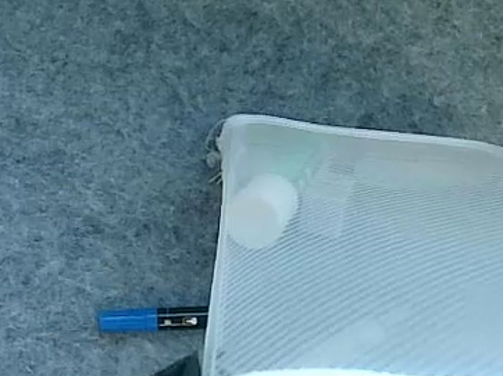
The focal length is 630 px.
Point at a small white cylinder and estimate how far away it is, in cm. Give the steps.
Position in the image: (261, 211)
Endpoints: (239, 244), (282, 178)
Apparent span = sqrt((282 - 239)^2 + (244 - 178)^2) = 79 px
Physical span: about 3.4 cm
Distance = focal length * physical span / apparent span = 630 * 3.4 / 79 = 27.1 cm
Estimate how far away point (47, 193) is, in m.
0.267
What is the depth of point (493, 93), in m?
0.288
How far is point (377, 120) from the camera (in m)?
0.282
